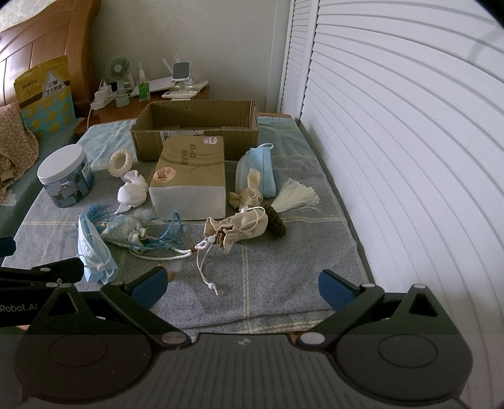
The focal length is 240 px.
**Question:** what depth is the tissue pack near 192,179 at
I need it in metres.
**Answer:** 0.276 m.

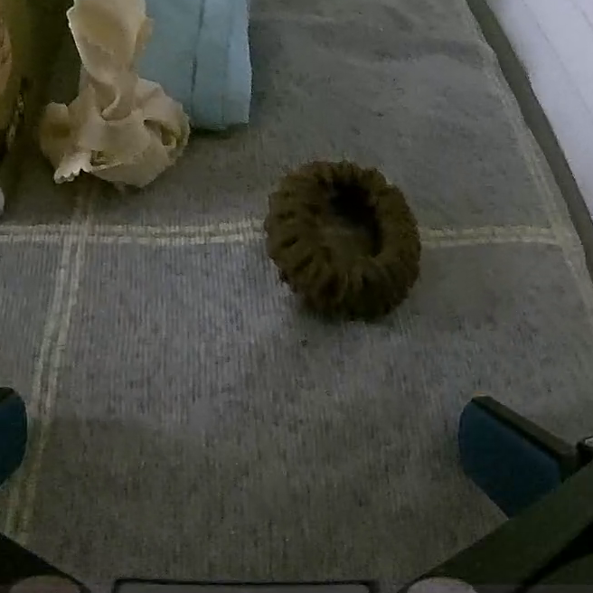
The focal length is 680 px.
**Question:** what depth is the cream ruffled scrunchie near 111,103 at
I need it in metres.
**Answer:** 0.170 m.

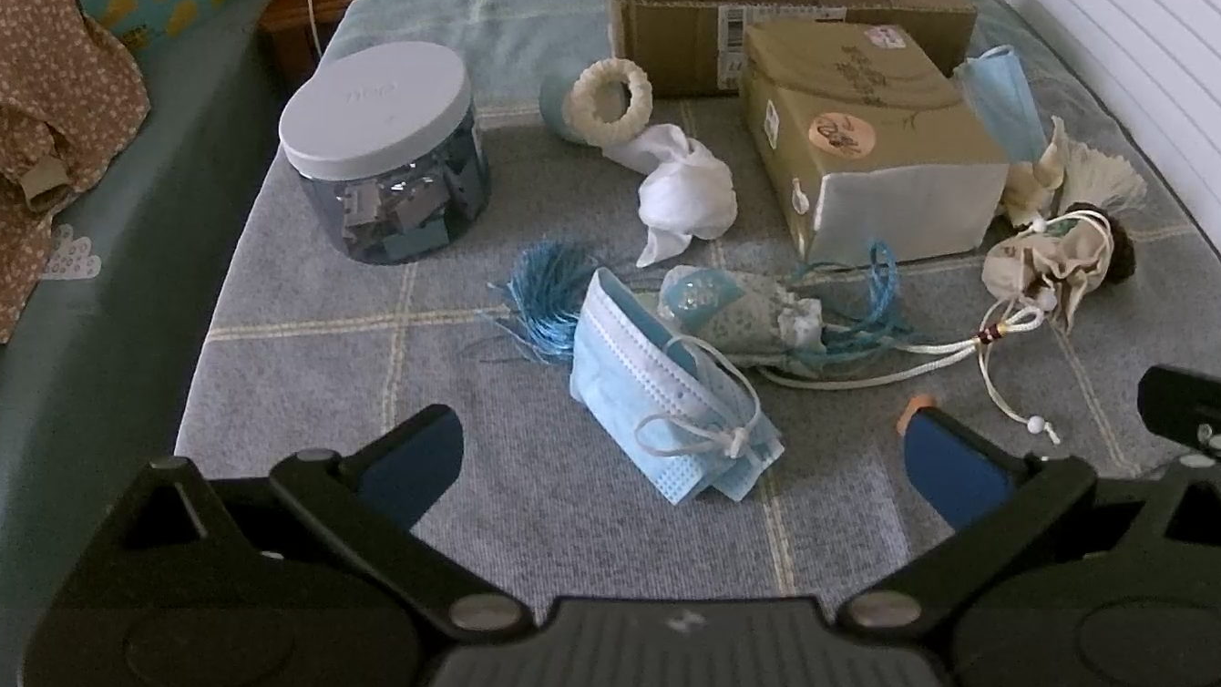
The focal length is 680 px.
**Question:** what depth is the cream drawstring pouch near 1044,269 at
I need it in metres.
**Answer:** 0.245 m.

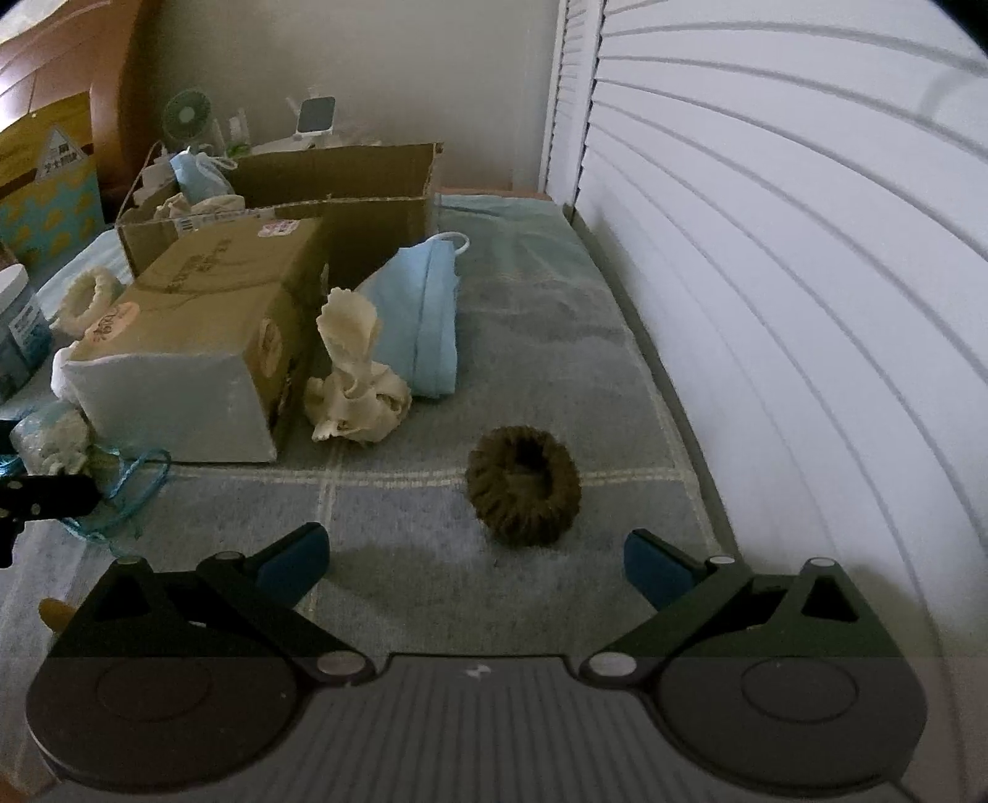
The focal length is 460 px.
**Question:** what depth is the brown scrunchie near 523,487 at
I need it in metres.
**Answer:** 0.157 m.

